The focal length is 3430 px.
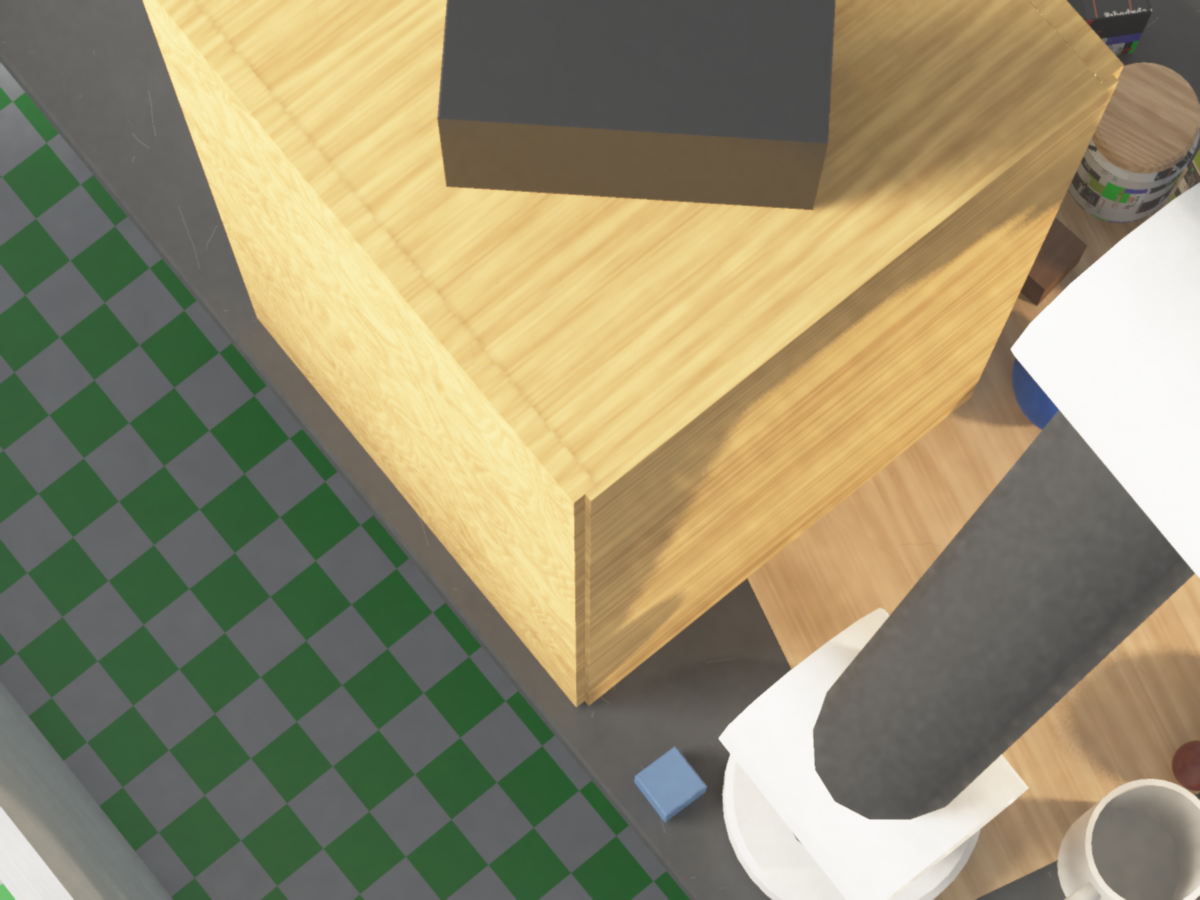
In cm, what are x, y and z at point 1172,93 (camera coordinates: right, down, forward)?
(30.4, -19.0, 182.2)

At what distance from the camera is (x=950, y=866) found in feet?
5.899

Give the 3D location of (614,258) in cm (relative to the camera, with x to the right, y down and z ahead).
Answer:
(0.6, -7.5, 134.9)

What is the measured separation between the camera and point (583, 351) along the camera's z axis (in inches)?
52.77

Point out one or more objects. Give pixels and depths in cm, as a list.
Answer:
- block [670,784]: 181.5 cm

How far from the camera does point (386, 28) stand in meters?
1.369

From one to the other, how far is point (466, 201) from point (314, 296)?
25.7 centimetres

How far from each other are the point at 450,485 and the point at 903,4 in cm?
38.8

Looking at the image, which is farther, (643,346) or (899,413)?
(899,413)

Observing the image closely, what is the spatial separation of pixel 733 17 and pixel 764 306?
0.410 ft

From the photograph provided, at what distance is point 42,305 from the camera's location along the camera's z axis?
2.671m

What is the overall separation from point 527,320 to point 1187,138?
59.4 cm

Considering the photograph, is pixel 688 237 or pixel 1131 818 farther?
pixel 1131 818

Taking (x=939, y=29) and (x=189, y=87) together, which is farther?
(x=189, y=87)

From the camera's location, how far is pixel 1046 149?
4.537ft

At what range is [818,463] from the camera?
168.6 cm

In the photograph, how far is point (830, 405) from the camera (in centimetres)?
155.4

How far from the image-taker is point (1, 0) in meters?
1.939
